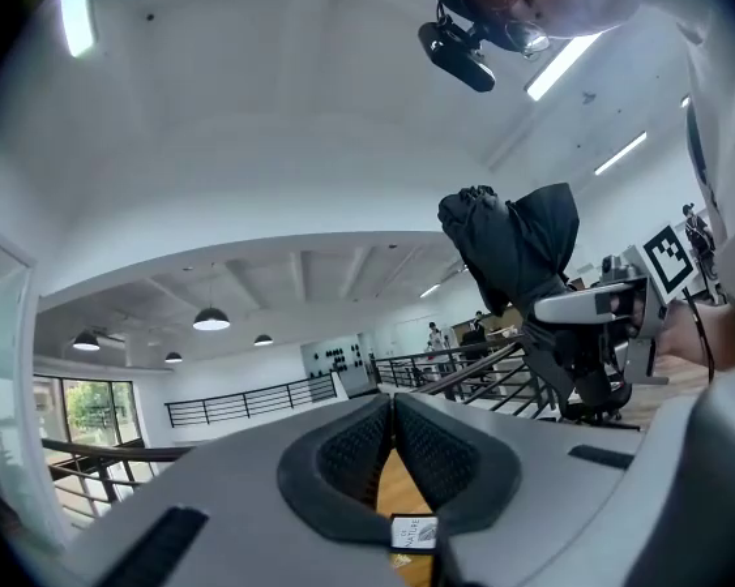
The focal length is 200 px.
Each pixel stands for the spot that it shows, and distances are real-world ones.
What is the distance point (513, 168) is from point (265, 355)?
871.5cm

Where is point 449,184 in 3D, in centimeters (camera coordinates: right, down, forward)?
(93.7, -129.2, 203.3)

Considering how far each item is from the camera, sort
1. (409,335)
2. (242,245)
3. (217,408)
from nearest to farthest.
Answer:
1. (242,245)
2. (217,408)
3. (409,335)

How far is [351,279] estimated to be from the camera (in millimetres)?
6141

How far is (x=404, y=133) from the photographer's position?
2.098 meters

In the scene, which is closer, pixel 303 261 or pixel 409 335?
pixel 303 261

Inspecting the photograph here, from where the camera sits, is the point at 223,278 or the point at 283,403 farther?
the point at 283,403

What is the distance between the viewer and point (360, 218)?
4.902ft

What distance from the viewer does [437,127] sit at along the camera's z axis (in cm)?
203.2

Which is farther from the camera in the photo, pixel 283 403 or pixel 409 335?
pixel 409 335

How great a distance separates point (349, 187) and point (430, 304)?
803.2 cm

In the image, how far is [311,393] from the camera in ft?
21.500

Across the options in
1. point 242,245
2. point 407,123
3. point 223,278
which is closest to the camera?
point 242,245

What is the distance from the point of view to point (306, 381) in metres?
6.611

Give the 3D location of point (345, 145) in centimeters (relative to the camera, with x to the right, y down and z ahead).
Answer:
(-25.1, -151.4, 176.5)

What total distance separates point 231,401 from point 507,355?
306.94 inches

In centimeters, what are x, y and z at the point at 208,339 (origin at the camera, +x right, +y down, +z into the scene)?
(-538.7, 149.1, 564.7)

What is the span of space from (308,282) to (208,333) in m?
3.961

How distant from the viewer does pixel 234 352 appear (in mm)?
5965

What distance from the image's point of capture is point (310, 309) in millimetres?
7260

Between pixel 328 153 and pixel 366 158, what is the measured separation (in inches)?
14.73

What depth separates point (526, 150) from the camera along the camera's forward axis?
2.277 meters

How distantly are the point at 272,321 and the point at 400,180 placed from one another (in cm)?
645.7
